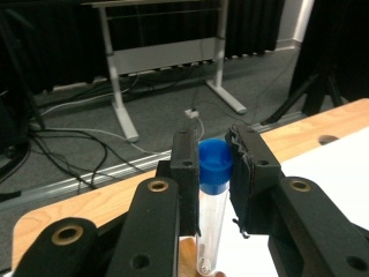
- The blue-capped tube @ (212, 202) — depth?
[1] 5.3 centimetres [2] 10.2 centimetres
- 2
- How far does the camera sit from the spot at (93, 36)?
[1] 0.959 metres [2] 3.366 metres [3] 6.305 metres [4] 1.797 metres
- 4
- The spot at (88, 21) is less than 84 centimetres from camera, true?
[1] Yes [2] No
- 2
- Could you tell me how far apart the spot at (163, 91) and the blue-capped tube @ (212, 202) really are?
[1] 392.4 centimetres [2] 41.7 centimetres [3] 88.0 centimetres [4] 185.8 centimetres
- 4
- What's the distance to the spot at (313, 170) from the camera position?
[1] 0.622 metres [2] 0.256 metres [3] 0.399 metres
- 3
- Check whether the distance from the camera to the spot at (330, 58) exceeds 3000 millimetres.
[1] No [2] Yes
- 1
